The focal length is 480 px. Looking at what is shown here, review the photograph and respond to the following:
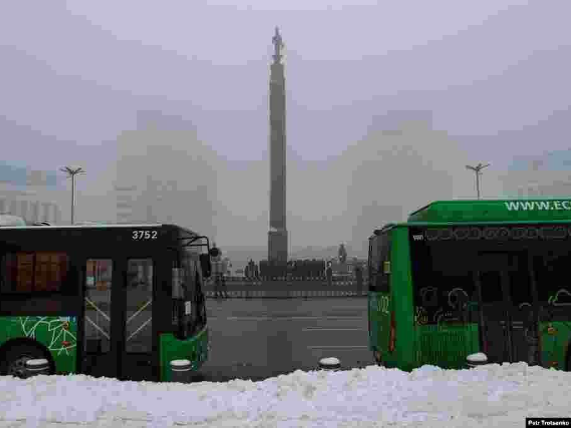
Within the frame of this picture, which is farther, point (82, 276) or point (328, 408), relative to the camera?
point (82, 276)

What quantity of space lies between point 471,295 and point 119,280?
5.74m

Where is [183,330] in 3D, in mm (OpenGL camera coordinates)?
(-1658, -1903, -7764)

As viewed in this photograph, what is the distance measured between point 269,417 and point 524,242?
5116mm

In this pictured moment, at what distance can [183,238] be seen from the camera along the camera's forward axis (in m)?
8.30

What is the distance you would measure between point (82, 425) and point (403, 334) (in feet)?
15.3

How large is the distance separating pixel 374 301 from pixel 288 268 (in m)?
27.6

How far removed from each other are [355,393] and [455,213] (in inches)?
141

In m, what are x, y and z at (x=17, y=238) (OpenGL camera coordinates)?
(-4.62, -0.42, -8.16)

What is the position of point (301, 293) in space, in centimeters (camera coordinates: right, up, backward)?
(100, -490, -2940)

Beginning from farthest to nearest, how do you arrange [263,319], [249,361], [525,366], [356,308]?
[356,308] > [263,319] > [249,361] > [525,366]

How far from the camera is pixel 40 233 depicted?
26.8 ft

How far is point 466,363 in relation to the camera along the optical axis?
733 cm

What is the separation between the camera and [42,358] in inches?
304

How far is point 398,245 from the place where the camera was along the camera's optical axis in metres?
7.73

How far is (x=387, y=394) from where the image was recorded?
19.9 ft

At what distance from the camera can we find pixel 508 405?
226 inches

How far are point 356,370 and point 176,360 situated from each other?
8.79 feet

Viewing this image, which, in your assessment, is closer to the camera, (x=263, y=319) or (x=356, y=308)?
(x=263, y=319)

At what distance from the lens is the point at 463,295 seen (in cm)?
763

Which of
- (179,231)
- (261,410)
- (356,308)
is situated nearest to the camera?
(261,410)

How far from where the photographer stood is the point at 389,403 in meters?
5.84

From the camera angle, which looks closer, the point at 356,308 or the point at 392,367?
the point at 392,367
